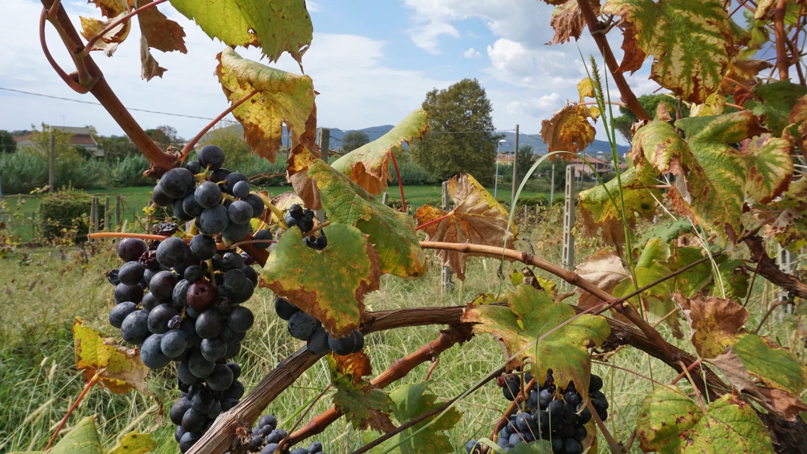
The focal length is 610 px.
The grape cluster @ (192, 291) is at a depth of 388 mm.
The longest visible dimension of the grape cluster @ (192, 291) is 205 mm.
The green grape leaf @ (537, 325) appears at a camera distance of 488 mm.
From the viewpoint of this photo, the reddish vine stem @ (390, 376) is 532 mm away.
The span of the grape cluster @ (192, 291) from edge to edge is 96 mm.
